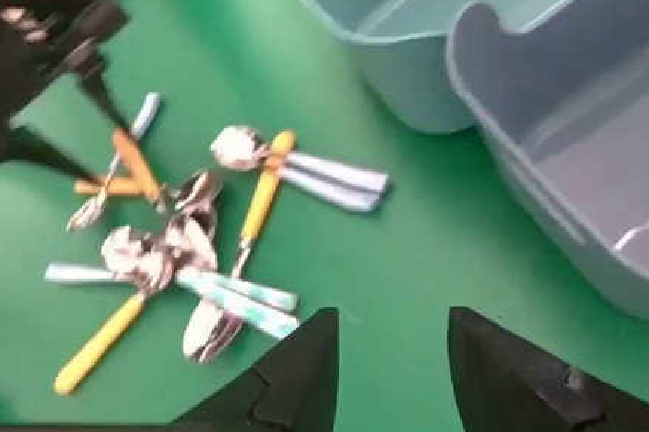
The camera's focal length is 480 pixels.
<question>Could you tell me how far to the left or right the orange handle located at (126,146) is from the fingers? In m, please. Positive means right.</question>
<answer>-0.196</answer>
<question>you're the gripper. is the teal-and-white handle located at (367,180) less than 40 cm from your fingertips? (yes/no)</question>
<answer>Yes</answer>
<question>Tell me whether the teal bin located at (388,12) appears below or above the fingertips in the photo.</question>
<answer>Above</answer>
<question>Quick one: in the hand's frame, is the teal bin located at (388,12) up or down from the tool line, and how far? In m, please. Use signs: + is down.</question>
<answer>-0.098</answer>
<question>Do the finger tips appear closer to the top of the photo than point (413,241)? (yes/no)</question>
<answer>No</answer>
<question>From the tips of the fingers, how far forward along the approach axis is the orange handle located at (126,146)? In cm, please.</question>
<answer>30.9</answer>
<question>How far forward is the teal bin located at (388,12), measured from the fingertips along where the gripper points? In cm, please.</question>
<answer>34.7</answer>
